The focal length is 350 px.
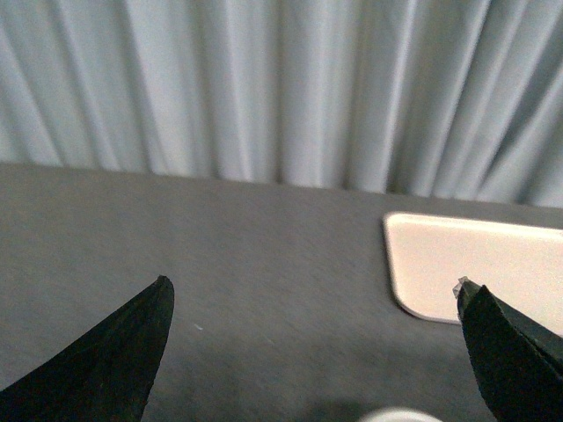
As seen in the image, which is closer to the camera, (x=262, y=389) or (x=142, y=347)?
(x=142, y=347)

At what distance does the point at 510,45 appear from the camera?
19.87 inches

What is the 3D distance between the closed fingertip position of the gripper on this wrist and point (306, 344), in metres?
0.30

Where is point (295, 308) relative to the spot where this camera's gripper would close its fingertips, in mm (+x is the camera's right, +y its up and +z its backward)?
(8, -88, -317)

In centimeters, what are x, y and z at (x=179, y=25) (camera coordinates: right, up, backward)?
(-16.9, 31.4, -57.5)

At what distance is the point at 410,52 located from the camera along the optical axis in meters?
0.55

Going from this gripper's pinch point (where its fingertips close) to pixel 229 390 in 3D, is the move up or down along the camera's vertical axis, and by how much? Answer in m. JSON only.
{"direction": "down", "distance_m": 0.142}

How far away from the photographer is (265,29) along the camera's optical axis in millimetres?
571

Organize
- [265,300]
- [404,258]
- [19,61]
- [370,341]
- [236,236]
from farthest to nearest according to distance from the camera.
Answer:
1. [19,61]
2. [236,236]
3. [404,258]
4. [265,300]
5. [370,341]

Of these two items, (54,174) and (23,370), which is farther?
(54,174)

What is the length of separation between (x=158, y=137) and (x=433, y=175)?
0.52 metres

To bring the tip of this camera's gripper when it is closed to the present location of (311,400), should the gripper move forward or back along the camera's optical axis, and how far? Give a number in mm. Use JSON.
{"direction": "forward", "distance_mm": 220}

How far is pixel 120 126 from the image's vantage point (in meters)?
0.69

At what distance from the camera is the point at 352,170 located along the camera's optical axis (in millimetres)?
683

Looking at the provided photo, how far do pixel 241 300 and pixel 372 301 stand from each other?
6.35 inches

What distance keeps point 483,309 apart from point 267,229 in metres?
0.48

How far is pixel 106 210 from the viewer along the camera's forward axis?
0.61m

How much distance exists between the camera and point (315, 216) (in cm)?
60.6

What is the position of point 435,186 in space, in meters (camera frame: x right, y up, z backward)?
(0.297, 0.056, -0.671)

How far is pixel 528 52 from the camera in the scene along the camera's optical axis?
0.50 metres

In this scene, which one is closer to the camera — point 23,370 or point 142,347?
point 142,347

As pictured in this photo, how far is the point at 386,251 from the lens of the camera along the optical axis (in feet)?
1.71

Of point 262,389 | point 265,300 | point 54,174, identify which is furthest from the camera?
point 54,174

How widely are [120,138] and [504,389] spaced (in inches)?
29.97

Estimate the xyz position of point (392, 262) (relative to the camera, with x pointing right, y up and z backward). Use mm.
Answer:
(155, -64, -488)

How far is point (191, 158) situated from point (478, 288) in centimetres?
69.1

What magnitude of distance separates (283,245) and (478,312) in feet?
1.45
